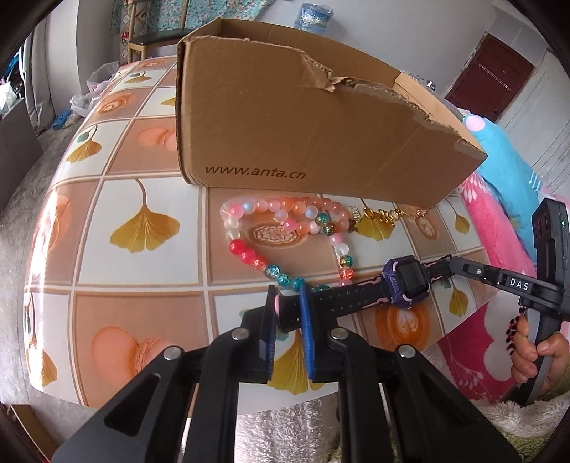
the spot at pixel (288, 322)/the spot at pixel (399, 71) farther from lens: the spot at pixel (399, 71)
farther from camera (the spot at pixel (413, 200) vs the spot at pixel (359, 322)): the spot at pixel (413, 200)
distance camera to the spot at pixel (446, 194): 22.3 centimeters
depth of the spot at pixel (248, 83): 9.3 centimeters
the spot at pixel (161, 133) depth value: 18.0 centimeters
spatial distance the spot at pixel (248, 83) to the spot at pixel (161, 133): 14.1 centimeters
